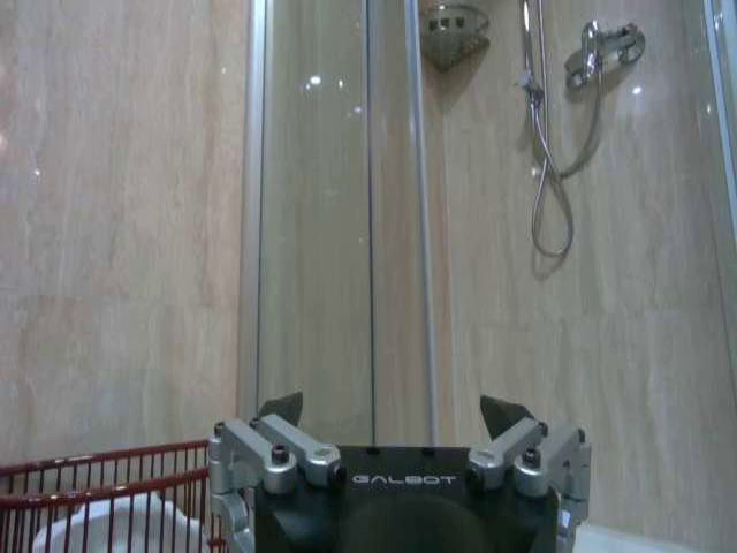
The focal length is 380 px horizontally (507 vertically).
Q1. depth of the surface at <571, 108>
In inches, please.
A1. 49.8

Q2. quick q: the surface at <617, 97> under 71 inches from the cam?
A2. Yes

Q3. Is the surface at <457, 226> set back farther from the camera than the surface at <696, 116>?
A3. Yes

